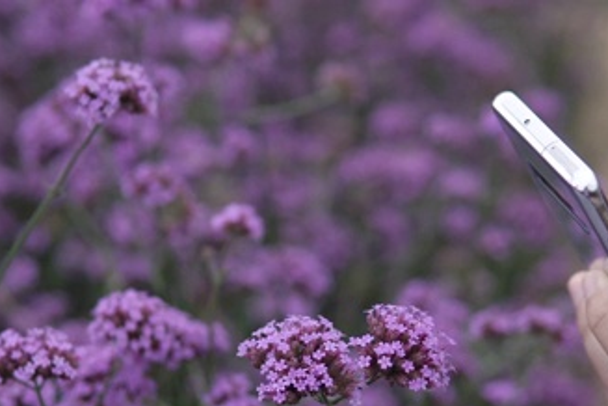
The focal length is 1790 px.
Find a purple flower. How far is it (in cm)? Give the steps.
Position in the image: (151, 328)
Opposite edges: (93, 313), (224, 347)
Apparent size = √((224 - 93)² + (347 - 313)²) = 135 px
Physical size ≈ 5.9 cm
Distance = focal length · physical size / apparent size = 1790 · 5.9 / 135 = 78.2 cm
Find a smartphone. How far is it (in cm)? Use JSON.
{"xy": [581, 203], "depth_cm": 67.8}
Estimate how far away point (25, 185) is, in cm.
117.1
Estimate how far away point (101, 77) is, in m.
0.792
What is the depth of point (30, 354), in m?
0.727
